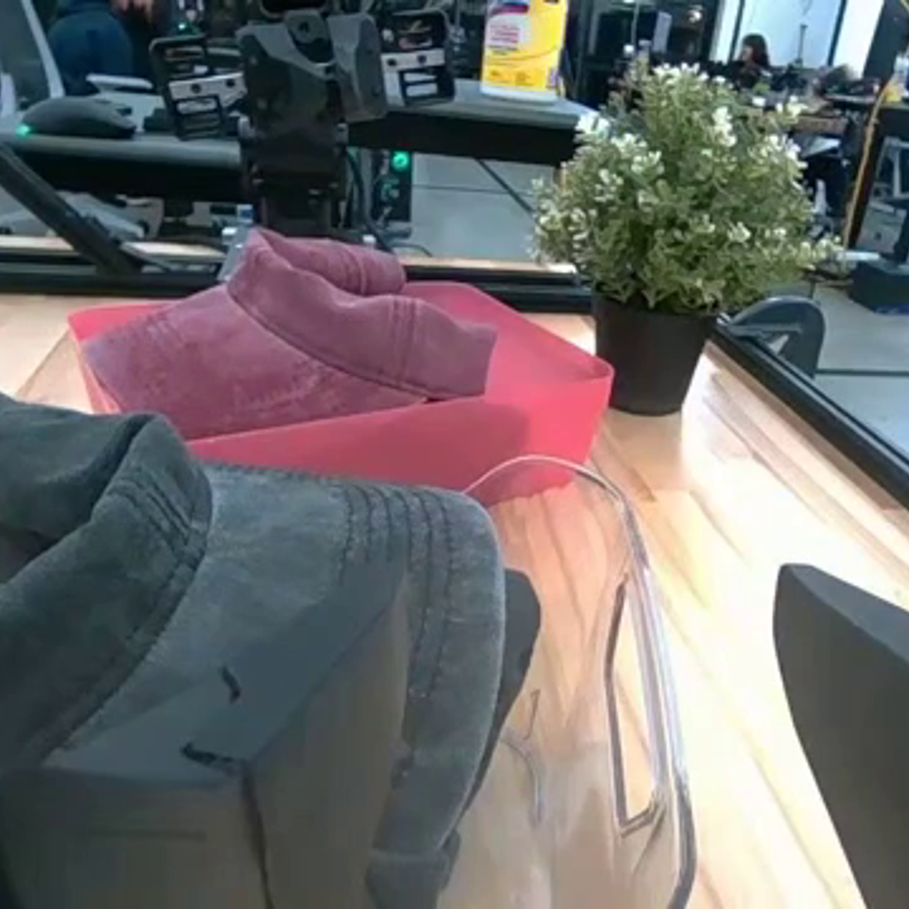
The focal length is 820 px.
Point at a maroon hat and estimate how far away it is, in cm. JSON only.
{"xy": [273, 352], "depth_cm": 39.0}
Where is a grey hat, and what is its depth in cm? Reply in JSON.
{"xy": [152, 556], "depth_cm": 18.4}
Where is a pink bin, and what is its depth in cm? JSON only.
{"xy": [433, 443], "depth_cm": 39.9}
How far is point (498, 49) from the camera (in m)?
1.104
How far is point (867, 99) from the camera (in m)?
4.466
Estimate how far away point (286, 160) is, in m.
0.657
